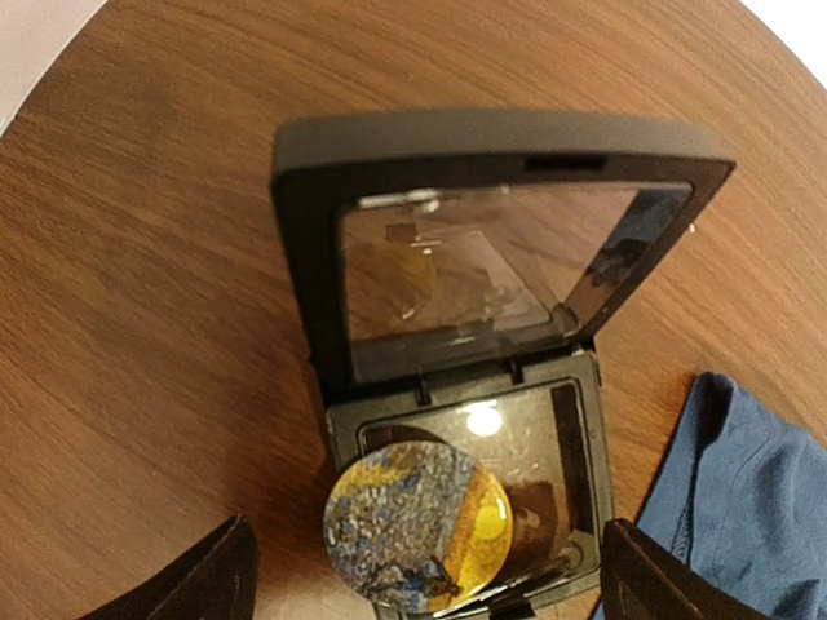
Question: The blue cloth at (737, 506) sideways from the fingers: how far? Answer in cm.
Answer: Right 11 cm.

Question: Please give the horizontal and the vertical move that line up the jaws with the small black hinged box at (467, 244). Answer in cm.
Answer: Right 0 cm, up 7 cm.

